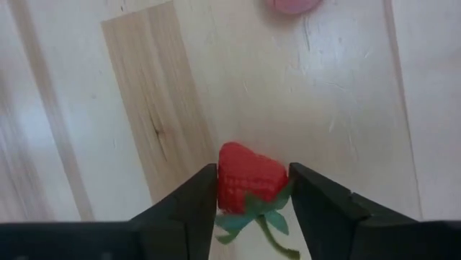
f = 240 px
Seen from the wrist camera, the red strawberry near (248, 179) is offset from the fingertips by 0.3 cm to the left.
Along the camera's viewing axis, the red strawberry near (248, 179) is 9.8 cm out.
